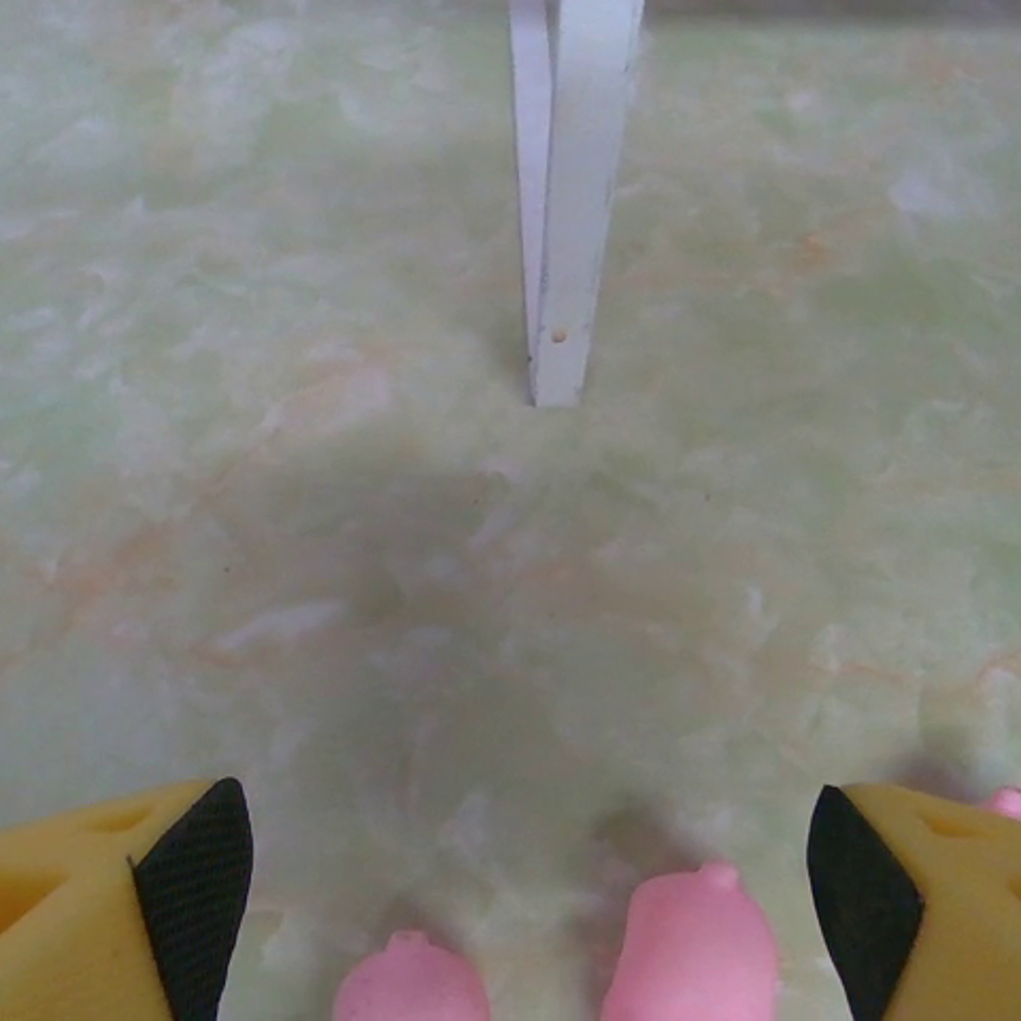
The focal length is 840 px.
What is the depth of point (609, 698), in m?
0.19
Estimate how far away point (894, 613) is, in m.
0.20
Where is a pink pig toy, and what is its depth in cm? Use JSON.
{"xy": [700, 951], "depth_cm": 14.9}
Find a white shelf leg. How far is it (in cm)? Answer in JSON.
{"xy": [573, 75], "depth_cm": 12.4}
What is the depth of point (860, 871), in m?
0.08
